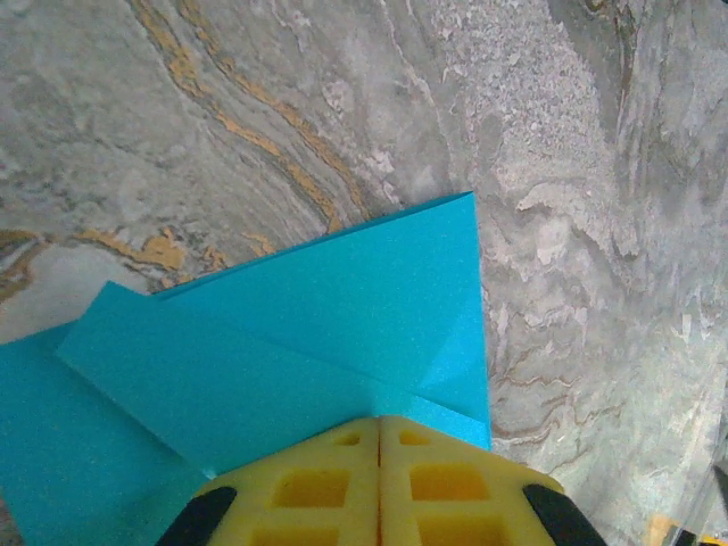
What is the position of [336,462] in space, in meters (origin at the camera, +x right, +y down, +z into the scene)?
(-0.005, 0.030, 0.071)

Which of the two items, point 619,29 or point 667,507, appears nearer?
point 619,29

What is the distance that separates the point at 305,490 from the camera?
2.81 inches

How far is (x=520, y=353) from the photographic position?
141 mm

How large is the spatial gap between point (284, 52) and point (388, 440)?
2.63 inches

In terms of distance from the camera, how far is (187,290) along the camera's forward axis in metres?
0.065

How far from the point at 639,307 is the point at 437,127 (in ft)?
0.601

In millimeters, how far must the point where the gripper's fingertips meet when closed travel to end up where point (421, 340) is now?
24

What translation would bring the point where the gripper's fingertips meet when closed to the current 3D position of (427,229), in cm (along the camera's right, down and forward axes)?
(1.1, -4.5, 0.4)

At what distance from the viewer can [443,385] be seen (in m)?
0.107

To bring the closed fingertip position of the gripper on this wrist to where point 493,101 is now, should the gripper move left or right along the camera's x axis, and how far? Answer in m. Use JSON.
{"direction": "right", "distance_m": 0.030}

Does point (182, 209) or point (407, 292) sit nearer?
point (182, 209)

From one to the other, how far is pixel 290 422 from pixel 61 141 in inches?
2.11

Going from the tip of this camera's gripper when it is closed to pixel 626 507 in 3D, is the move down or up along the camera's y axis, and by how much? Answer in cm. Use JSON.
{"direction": "down", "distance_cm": 10.2}

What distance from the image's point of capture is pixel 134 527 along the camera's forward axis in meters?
0.065

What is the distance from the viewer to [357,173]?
0.085 meters

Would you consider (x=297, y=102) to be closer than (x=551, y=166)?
Yes

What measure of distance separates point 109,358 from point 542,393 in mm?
139

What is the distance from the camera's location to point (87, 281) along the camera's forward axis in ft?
0.185

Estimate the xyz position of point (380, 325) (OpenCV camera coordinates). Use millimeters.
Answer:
(2, 11, 90)

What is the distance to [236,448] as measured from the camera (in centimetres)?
7.1

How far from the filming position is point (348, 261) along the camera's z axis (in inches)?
3.28

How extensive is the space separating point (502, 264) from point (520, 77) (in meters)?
0.051

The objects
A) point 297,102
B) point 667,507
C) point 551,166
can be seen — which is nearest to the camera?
point 297,102

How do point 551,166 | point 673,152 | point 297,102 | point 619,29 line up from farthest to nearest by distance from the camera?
1. point 673,152
2. point 619,29
3. point 551,166
4. point 297,102

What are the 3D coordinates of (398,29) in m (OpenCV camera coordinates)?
(0.006, -0.048, 0.088)
